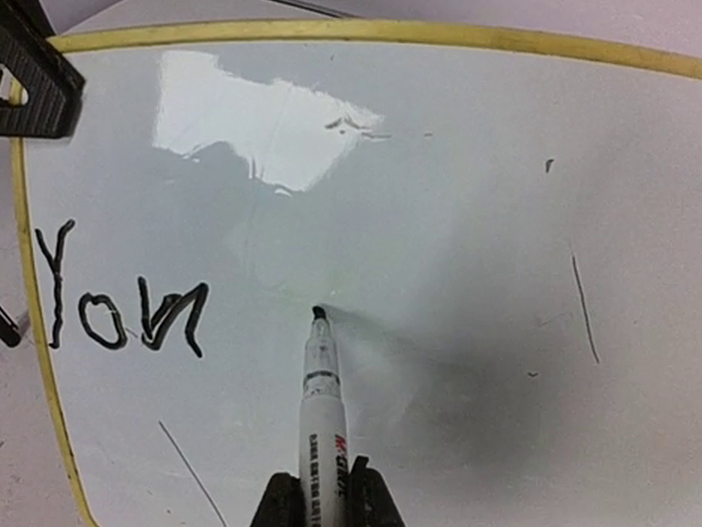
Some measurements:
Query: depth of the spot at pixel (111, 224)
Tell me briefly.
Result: About 13.5 cm.
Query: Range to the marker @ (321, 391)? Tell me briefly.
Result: It's roughly 11.0 cm from the lens.
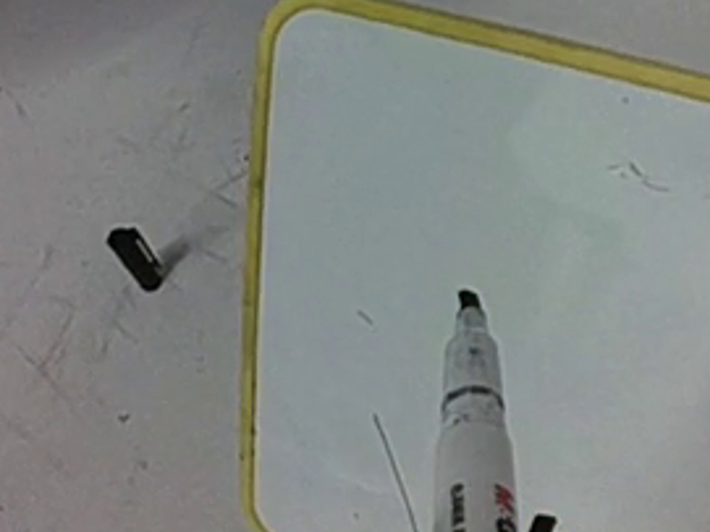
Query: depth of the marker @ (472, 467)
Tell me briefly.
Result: About 10.5 cm.
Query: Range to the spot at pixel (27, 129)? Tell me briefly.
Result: It's roughly 51.1 cm from the lens.
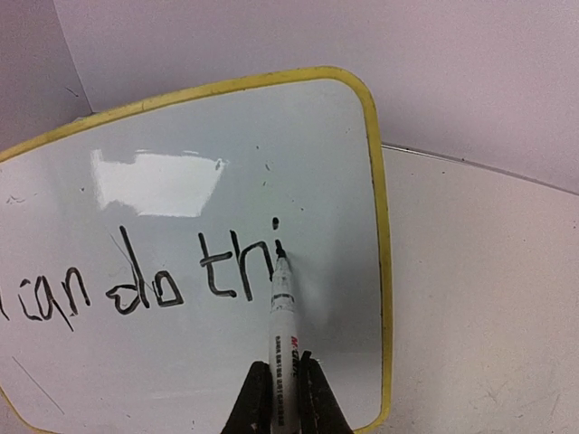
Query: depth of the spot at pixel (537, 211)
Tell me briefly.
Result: About 31.3 cm.
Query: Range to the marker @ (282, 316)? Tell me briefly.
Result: It's roughly 10.2 cm from the lens.
